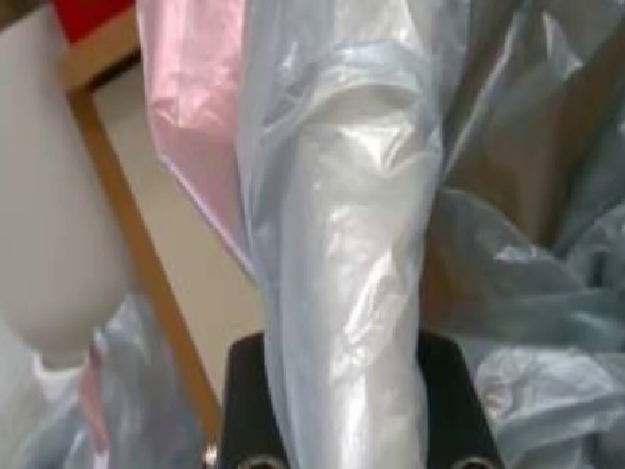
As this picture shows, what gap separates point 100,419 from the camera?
0.423 metres

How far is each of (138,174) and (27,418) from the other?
1025 mm

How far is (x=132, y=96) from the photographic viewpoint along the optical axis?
1.029 feet

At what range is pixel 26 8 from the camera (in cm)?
98.9

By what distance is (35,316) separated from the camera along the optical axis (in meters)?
0.976

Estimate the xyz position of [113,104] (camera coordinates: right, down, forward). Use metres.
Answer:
(-0.095, -0.046, 0.314)

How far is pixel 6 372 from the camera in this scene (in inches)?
56.77

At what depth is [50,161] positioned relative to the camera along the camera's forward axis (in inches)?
35.58

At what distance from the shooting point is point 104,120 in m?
0.316

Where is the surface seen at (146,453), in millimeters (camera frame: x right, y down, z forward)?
(-116, 114, 442)

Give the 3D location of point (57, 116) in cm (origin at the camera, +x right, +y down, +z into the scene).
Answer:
(-35.5, -12.1, 90.2)

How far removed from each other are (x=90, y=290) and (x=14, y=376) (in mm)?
585

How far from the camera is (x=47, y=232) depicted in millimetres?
926

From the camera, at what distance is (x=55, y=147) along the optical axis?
90.3 cm
